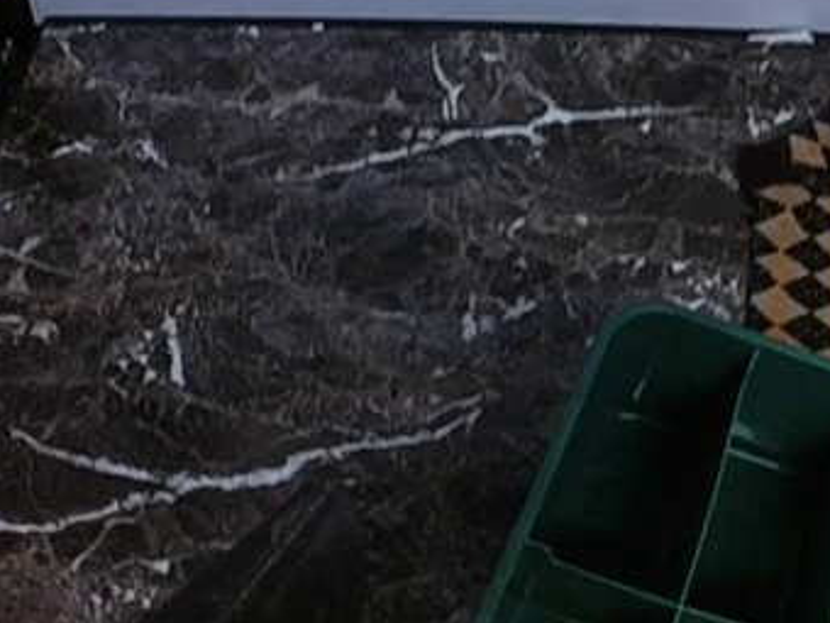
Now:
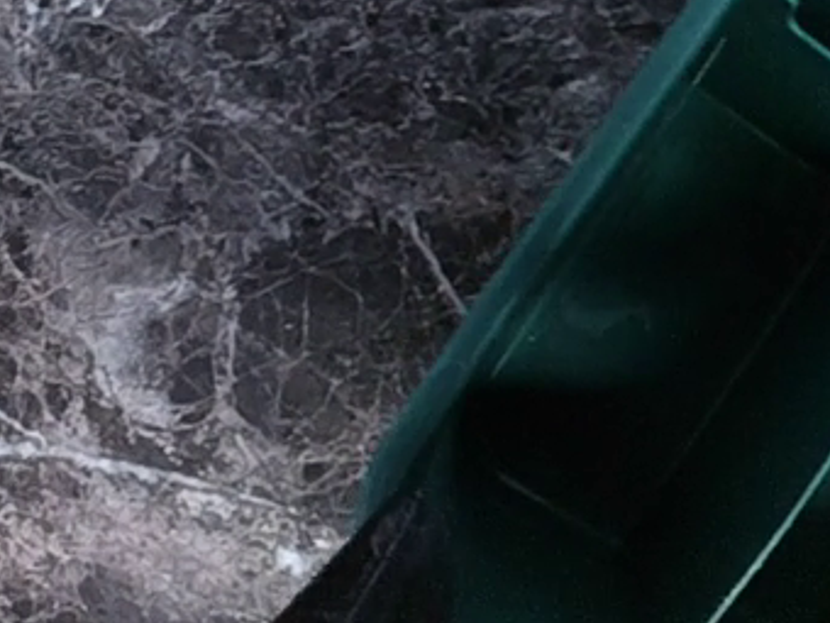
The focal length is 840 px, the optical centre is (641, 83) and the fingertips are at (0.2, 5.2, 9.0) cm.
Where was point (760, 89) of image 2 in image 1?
[559, 596]
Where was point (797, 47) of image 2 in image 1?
[561, 570]
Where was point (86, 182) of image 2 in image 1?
out of view
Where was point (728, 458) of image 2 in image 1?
out of view
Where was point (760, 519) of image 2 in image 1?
out of view
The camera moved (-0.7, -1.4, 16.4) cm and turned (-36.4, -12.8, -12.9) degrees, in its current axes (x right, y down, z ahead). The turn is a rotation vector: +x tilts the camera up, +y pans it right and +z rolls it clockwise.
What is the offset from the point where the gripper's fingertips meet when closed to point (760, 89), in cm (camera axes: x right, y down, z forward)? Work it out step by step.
Same point in image 1: (559, 596)
Lens distortion: too large to triangulate
Estimated depth ≈ 18.1 cm
Right of the camera = (x − centre x) × depth / focal length = (760 − 641) × 18.1 / 840 = 2.6 cm
Down from the camera = (y − centre y) × depth / focal length = (89 − 83) × 18.1 / 840 = 0.1 cm
Offset = (right, down, depth) − fingertips = (2.6, 0.1, 18.1) − (0.2, 5.2, 9.0) = (2.4, -5.1, 9.1) cm
Between the fingers? no
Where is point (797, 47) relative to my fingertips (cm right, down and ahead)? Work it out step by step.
Same point in image 1: (561, 570)
Lens distortion: too large to triangulate
Estimated depth ≈ 14.7 cm
Right of the camera = (x − centre x) × depth / focal length = (797 − 641) × 14.7 / 840 = 2.7 cm
Down from the camera = (y − centre y) × depth / focal length = (47 − 83) × 14.7 / 840 = -0.6 cm
Offset = (right, down, depth) − fingertips = (2.7, -0.6, 14.7) − (0.2, 5.2, 9.0) = (2.5, -5.8, 5.7) cm
Between the fingers? no
